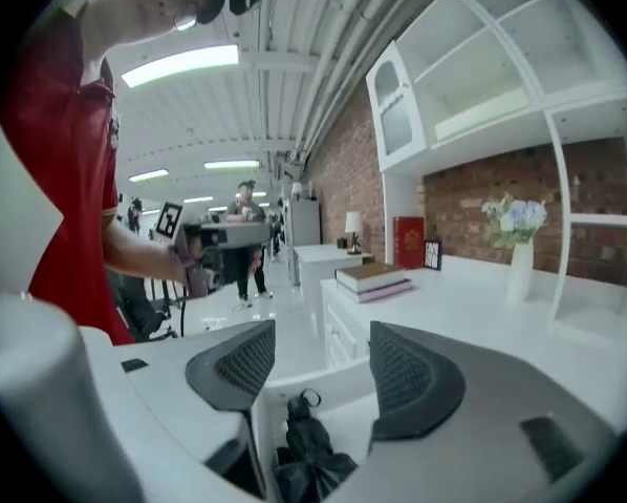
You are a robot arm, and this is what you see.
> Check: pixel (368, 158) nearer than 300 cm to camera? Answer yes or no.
yes
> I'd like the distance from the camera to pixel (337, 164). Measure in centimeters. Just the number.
199.4
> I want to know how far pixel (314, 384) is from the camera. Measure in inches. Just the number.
10.5
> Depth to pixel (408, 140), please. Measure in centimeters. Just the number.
51.0
